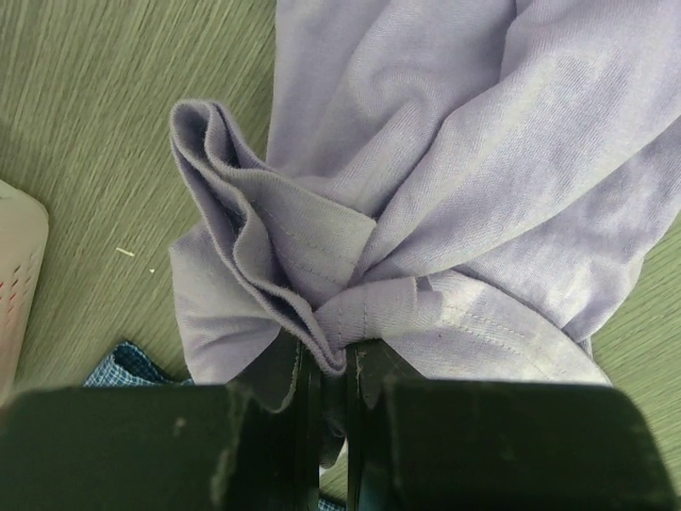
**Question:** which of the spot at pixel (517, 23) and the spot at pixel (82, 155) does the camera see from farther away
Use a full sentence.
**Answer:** Between the spot at pixel (517, 23) and the spot at pixel (82, 155), the object deeper in the scene is the spot at pixel (82, 155).

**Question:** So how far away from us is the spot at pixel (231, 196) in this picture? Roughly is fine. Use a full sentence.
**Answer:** The spot at pixel (231, 196) sits 12 cm from the camera.

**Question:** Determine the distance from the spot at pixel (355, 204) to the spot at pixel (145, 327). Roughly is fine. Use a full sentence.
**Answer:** In the real scene, the spot at pixel (355, 204) and the spot at pixel (145, 327) are separated by 19 cm, point to point.

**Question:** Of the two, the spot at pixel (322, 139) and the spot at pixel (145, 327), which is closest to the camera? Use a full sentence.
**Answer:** Between the spot at pixel (322, 139) and the spot at pixel (145, 327), the one more in the foreground is the spot at pixel (322, 139).

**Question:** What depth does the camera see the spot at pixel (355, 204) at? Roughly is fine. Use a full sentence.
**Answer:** The spot at pixel (355, 204) lies at roughly 13 cm from the camera.

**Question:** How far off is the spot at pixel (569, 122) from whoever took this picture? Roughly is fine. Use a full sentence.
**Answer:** The distance from the camera to the spot at pixel (569, 122) is 13 cm.

